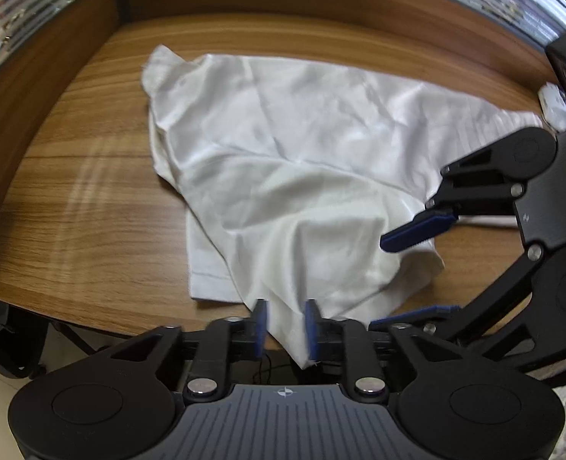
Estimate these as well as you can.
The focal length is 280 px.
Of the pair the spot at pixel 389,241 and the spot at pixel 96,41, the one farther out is the spot at pixel 96,41.
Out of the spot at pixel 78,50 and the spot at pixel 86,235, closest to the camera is the spot at pixel 86,235.
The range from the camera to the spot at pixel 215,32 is 386 mm.
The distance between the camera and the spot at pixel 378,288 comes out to 213 mm.
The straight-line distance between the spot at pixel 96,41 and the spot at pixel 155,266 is 461 mm.
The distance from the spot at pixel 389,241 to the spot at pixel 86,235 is 261 mm.
